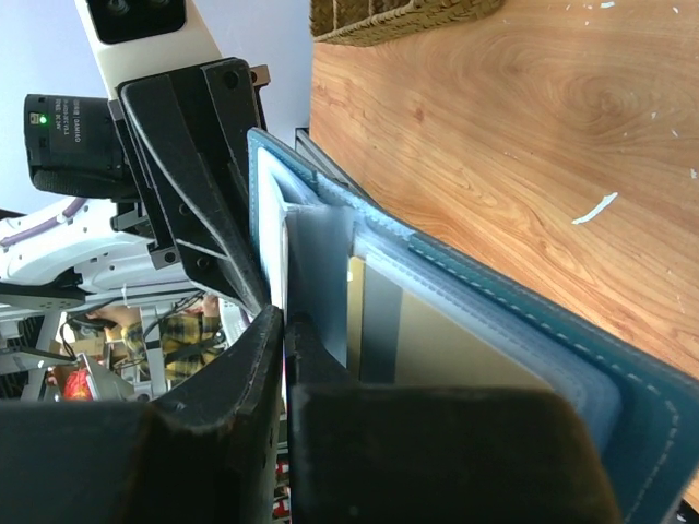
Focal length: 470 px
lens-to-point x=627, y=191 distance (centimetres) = 26
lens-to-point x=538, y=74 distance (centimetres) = 30
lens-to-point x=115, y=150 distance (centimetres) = 27
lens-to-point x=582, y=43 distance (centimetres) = 27
